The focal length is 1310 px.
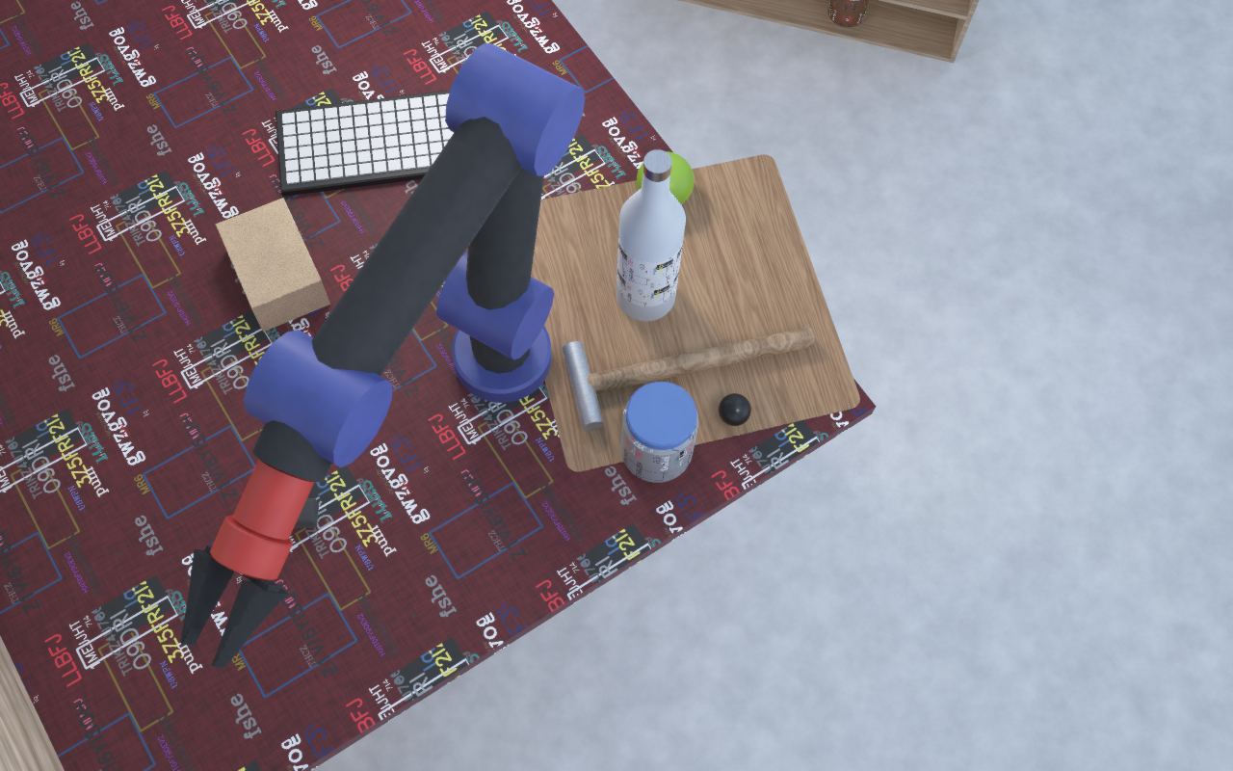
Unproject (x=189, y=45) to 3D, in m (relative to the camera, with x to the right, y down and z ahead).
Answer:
(-0.594, -0.472, 1.815)

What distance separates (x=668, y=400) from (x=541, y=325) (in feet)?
0.57

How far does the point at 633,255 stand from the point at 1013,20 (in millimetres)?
1754

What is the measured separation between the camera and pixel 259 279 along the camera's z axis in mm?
1595

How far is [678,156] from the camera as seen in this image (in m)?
1.68

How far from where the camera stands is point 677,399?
4.868 ft

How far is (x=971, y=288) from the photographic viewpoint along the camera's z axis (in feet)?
8.58

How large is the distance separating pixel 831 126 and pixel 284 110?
136.6 cm

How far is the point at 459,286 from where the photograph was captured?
1.45 metres

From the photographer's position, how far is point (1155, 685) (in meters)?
2.30

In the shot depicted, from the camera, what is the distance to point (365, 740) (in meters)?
2.23

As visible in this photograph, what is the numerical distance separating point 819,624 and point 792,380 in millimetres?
837

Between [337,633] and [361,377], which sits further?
[337,633]

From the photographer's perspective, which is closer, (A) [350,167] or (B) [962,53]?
(A) [350,167]

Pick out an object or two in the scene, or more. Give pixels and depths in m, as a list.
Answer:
- box (273,264): 1.605 m
- bottle (650,244): 1.482 m

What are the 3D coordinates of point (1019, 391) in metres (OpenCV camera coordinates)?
(0.779, 0.012, 2.524)

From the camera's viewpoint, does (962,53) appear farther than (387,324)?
Yes

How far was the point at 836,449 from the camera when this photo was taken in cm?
246.6
